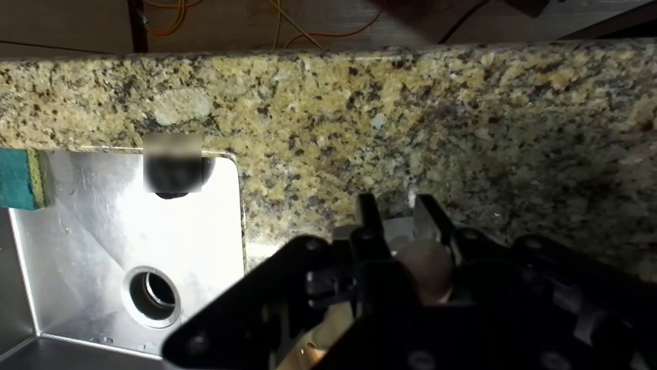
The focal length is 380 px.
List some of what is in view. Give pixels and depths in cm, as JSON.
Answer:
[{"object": "steel sink", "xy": [87, 226], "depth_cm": 62.6}, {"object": "green sponge", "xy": [18, 179], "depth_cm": 61.0}]

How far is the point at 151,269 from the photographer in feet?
2.010

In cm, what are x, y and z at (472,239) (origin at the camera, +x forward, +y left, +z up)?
(12.6, -4.8, -1.8)

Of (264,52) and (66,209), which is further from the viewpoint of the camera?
(66,209)

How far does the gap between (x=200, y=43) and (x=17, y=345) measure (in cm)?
93.6

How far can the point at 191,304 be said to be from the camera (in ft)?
1.990

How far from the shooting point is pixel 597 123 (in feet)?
0.878

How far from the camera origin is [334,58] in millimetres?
303

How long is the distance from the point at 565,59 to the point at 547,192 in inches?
3.79

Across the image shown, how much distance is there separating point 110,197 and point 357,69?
19.28 inches

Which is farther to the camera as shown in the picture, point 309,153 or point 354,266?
point 309,153

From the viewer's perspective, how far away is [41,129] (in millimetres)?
397

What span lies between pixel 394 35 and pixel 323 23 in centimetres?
21.2

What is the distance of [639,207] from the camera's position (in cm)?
27.3

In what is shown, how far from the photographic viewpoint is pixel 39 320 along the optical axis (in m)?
0.706

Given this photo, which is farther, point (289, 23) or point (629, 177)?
point (289, 23)

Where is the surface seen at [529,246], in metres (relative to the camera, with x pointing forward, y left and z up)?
(0.119, -0.063, -0.019)

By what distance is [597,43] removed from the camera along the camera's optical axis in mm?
259
